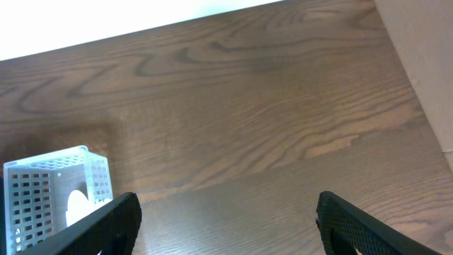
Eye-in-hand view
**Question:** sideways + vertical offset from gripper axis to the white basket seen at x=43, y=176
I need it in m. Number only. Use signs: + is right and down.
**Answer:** [-0.323, 0.177]

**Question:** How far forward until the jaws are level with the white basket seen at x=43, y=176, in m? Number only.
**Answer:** 0.256

